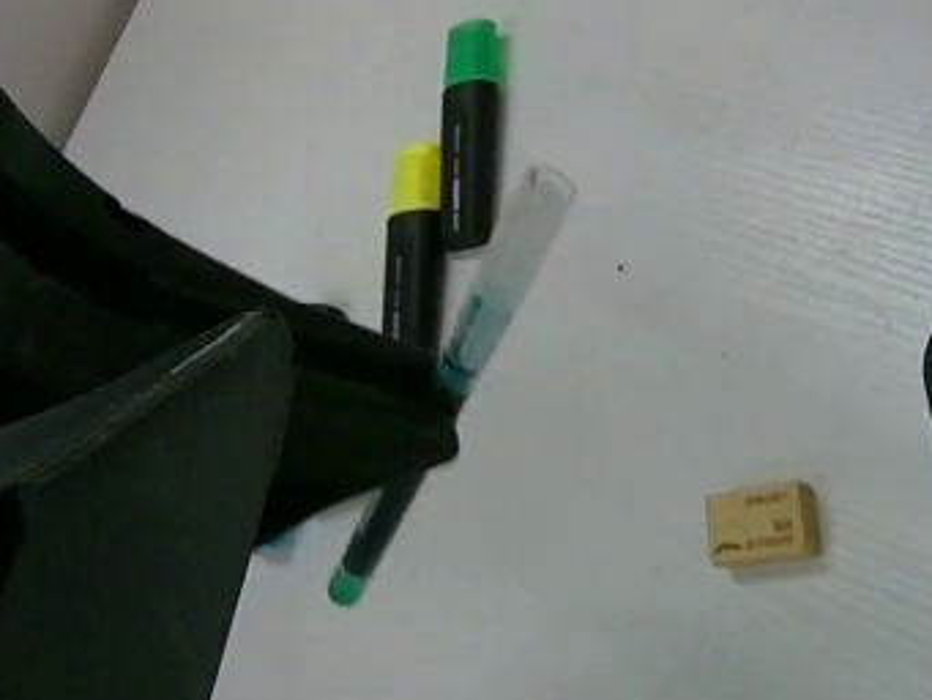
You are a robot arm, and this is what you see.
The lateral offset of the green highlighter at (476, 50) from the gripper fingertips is fifty-eight millimetres to the left.
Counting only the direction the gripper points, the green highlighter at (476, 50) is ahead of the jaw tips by two hundred seventy-six millimetres.
